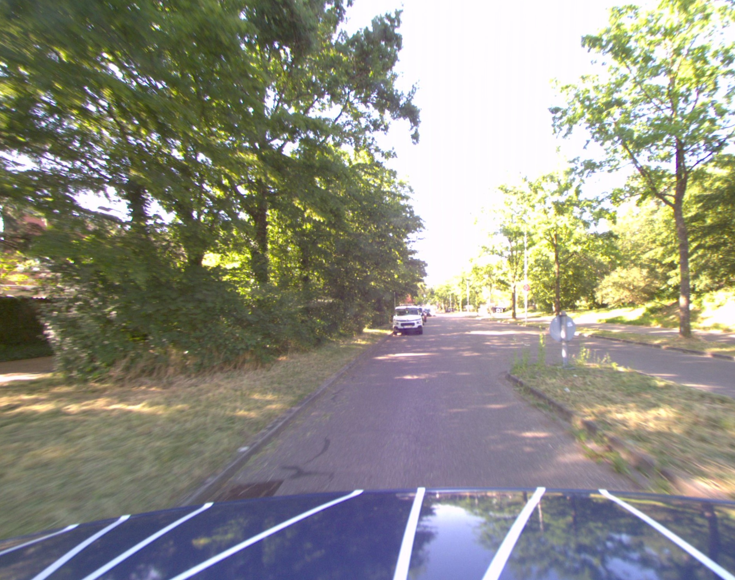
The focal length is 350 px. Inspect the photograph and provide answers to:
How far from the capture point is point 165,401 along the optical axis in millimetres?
6539

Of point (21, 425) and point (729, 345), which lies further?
point (729, 345)

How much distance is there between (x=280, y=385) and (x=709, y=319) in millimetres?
22580

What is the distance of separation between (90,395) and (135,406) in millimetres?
1550

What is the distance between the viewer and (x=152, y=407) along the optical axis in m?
6.14

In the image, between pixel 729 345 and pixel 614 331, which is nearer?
pixel 729 345

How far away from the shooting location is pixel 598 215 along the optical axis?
46.4 feet

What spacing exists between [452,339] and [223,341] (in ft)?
39.0

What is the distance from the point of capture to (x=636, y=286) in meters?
24.8

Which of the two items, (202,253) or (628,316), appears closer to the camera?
(202,253)

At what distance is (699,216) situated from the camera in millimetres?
12799

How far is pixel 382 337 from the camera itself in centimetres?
1887

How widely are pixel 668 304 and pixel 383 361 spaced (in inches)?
931

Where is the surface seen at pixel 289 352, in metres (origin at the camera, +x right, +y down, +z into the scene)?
(-2.26, 1.94, 11.21)

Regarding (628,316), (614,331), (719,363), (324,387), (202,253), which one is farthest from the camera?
(628,316)

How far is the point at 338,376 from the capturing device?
28.6 feet

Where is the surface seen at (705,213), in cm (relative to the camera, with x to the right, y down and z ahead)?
(1380, -315, 1263)

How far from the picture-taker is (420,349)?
45.0 feet

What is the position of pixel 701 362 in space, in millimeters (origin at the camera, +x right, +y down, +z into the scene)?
(9759, 2091, 8815)

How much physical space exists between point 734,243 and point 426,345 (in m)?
14.1

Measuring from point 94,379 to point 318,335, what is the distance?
6.99 metres

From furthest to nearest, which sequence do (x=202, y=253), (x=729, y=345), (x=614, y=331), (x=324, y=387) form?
(x=614, y=331), (x=729, y=345), (x=324, y=387), (x=202, y=253)

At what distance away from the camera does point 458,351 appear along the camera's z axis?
12433 mm
